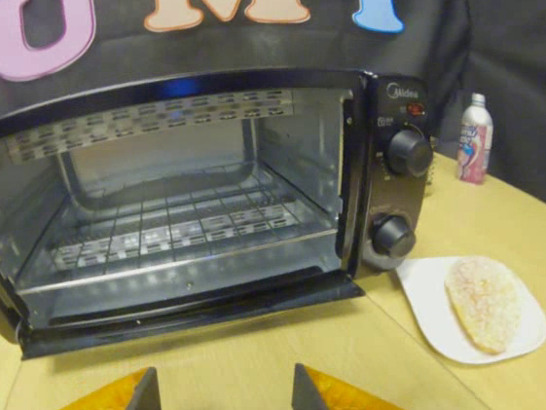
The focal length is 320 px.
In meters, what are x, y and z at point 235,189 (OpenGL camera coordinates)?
(-0.043, 0.021, -0.363)

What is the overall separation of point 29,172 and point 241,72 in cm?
21.5

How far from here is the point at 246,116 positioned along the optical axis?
24.7 centimetres

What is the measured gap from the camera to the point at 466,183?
549 millimetres

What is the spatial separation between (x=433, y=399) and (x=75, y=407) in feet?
0.68

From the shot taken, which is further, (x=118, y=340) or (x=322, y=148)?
(x=322, y=148)

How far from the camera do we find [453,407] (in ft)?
0.47

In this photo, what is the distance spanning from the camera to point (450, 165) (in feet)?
2.20

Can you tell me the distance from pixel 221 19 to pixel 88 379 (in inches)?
27.14

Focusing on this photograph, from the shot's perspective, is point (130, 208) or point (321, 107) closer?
point (321, 107)

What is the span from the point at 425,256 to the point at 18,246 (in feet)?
1.27

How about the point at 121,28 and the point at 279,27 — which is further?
the point at 279,27

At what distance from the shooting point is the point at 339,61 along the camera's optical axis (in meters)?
0.65

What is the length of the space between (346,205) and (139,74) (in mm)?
533

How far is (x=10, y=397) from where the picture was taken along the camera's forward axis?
12.9 centimetres

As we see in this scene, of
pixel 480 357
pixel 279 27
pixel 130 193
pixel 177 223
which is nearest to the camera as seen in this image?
pixel 480 357

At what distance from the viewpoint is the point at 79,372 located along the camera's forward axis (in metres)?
0.17

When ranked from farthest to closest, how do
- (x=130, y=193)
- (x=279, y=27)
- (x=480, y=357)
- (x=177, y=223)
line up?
1. (x=279, y=27)
2. (x=130, y=193)
3. (x=177, y=223)
4. (x=480, y=357)

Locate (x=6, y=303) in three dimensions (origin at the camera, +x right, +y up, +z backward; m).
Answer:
(-0.178, -0.069, -0.148)

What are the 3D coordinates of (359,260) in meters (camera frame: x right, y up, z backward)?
(0.069, -0.048, -0.241)

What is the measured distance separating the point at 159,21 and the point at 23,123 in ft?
1.76

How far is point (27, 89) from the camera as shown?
1.535ft

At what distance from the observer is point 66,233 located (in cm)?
27.1
